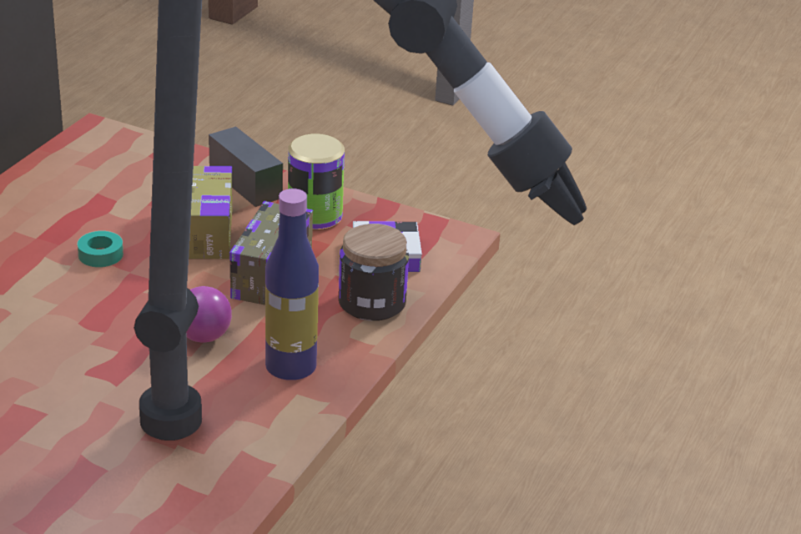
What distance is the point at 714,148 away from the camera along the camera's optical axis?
361.1 centimetres

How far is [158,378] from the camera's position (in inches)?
65.81

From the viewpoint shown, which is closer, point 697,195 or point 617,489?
point 617,489

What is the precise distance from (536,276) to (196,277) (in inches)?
50.28

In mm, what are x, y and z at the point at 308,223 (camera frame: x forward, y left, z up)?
(1977, 117, 56)

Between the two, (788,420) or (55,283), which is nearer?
(55,283)

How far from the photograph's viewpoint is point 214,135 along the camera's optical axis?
2164mm

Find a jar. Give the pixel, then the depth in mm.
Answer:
(373, 272), 1863 mm

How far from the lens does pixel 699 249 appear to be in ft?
10.651

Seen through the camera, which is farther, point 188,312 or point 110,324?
point 110,324

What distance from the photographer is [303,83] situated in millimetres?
3788

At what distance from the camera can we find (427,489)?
2.585 m

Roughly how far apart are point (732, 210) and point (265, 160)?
1560mm

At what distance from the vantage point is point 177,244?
1576mm

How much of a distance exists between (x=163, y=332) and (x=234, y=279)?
0.300 meters

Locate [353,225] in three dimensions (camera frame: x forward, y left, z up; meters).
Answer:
(2.041, 0.062, 0.054)

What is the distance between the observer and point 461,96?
142.4cm

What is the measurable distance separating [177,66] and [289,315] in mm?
390

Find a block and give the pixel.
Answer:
(247,165)
